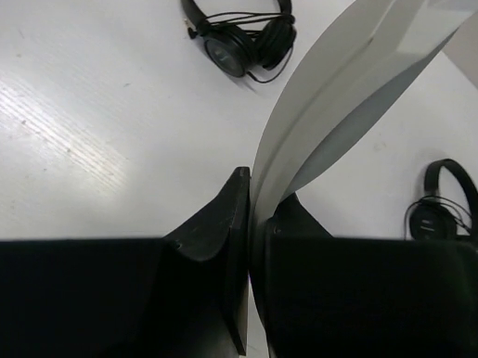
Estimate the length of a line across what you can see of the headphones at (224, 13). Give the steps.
Real size ~ 14.5 cm
Endpoints: (181, 4), (295, 30)
Size in the image = sqrt((295 - 181)**2 + (30 - 4)**2) = 117 px
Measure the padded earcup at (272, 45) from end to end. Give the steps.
Real size ~ 6.6 cm
Endpoints: (260, 64), (288, 20)
Size in the image = sqrt((288 - 260)**2 + (64 - 20)**2) = 52 px
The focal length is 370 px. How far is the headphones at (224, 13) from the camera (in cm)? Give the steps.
Distance = focal length * real size / size in the image = 370 * 14.5 / 117 = 45.9 cm
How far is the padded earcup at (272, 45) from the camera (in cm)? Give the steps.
Distance = focal length * real size / size in the image = 370 * 6.6 / 52 = 47.0 cm
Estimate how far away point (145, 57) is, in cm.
43.9
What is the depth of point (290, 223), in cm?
8.9
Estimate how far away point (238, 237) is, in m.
0.082
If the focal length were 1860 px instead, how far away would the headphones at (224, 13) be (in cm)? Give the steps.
Distance = focal length * real size / size in the image = 1860 * 14.5 / 117 = 230.5 cm
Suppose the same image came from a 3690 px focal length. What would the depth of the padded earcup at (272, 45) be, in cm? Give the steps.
Distance = focal length * real size / size in the image = 3690 * 6.6 / 52 = 468.3 cm
